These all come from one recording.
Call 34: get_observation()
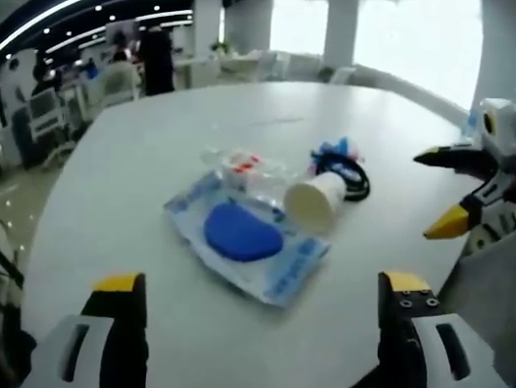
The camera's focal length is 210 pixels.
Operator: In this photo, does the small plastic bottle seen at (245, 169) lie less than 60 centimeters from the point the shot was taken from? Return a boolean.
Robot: true
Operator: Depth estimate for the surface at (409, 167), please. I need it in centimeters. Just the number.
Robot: 43.6
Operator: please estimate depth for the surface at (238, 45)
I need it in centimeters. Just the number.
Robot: 478.3
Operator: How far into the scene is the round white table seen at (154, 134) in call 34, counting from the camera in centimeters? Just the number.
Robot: 50.6
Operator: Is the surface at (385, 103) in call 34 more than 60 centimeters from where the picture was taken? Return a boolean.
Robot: true
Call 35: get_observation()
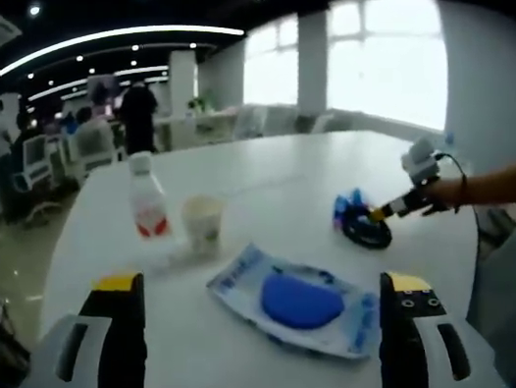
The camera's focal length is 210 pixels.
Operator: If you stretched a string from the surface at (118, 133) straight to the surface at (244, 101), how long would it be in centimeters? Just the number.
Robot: 298.4
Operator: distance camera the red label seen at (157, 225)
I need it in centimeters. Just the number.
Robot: 26.2
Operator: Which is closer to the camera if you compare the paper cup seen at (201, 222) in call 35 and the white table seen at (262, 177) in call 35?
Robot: paper cup
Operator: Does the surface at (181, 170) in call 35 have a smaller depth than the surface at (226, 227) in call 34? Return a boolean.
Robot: false
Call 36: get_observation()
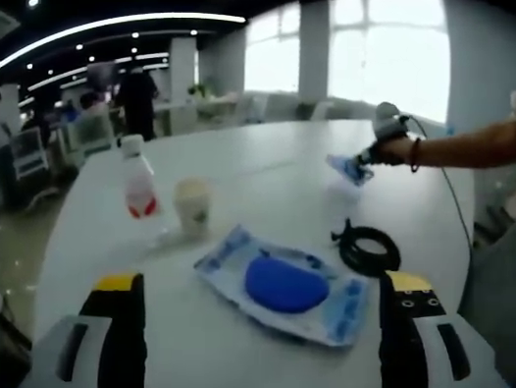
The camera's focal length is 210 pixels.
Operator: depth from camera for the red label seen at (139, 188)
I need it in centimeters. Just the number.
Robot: 25.1
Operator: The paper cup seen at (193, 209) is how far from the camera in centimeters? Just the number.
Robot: 30.0
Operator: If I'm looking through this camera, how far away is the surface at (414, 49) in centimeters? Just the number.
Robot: 138.7
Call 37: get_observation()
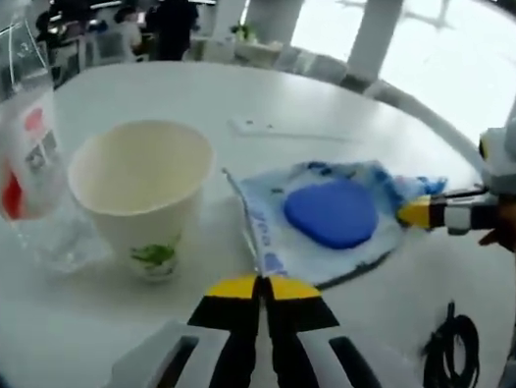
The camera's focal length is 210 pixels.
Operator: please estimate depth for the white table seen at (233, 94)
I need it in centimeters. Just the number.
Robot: 40.2
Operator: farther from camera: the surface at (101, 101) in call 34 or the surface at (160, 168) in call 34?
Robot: surface at (101, 101) in call 34
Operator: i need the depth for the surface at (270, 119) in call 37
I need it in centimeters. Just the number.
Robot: 33.8
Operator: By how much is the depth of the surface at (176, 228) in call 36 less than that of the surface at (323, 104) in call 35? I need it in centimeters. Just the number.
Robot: 240.0
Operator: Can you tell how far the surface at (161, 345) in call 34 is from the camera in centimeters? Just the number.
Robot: 15.1
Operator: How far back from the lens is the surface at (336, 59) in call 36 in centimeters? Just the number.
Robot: 232.4
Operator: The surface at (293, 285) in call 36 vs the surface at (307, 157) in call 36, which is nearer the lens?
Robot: surface at (293, 285) in call 36
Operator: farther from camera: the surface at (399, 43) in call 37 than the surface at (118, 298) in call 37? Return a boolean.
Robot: true
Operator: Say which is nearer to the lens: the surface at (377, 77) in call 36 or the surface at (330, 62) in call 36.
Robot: surface at (377, 77) in call 36
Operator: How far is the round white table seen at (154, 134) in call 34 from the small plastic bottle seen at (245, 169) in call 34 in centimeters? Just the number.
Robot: 35.9
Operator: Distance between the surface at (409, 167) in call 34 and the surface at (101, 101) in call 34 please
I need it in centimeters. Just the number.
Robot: 270.8
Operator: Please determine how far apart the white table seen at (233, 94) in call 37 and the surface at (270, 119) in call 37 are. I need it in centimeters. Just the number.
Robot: 12.9
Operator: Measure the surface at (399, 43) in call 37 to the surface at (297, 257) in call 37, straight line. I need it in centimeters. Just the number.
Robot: 296.7
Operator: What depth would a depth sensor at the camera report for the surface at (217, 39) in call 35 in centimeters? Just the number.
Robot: 417.7
